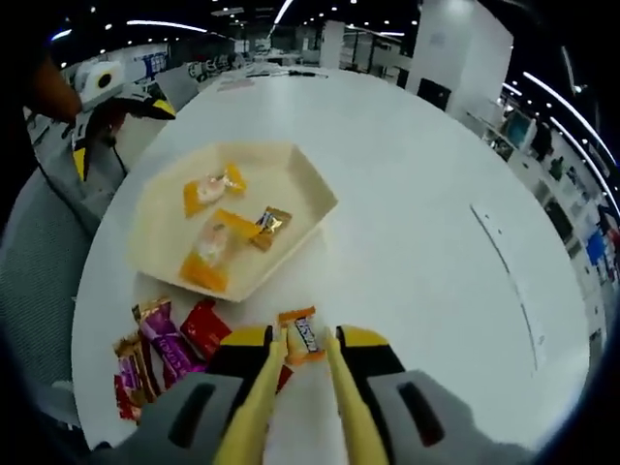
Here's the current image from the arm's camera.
How far back from the lens is the spot at (475, 235)?
about 21.3 centimeters
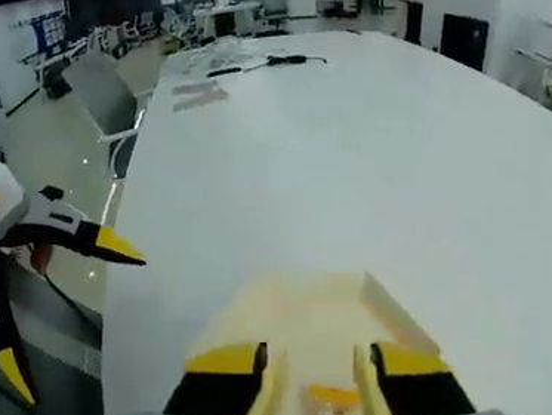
How far back from the lens is the tray at (283, 319)?
about 30.1 centimeters
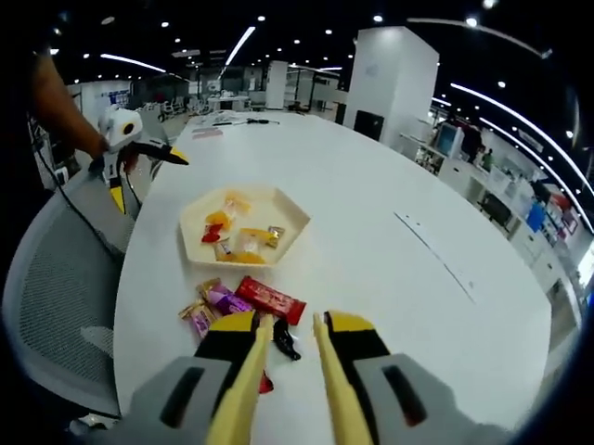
How far back from the lens is the white oval table at (390, 204)?
about 46.6 centimeters
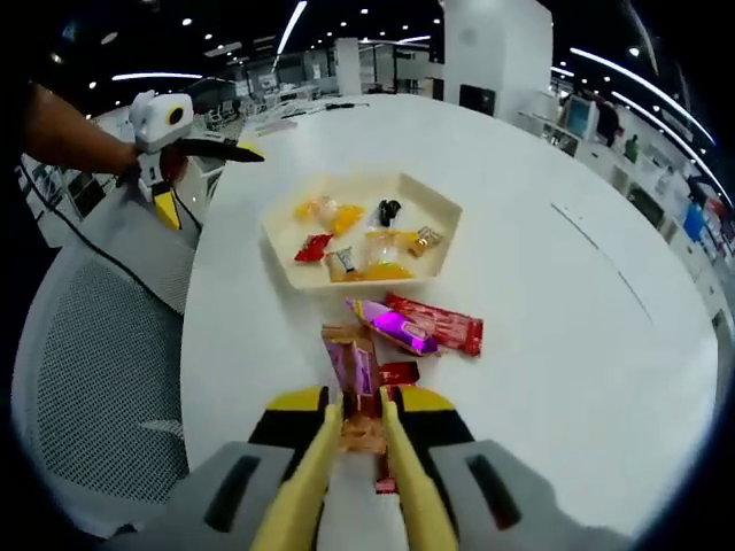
How far back from the lens is the purple packet at (396, 327)?
about 16.0 centimeters
